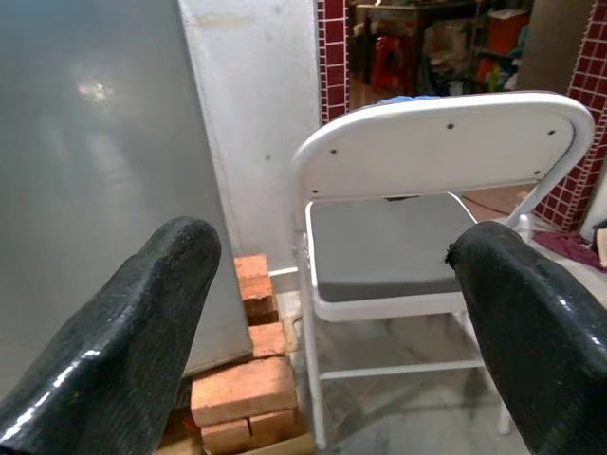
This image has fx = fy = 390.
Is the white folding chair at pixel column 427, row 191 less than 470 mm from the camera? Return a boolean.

false

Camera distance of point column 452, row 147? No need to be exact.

approx. 510 mm

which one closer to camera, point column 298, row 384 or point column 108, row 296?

point column 108, row 296

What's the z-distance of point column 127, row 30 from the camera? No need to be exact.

approx. 481 mm

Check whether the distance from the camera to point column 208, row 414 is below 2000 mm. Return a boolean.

true

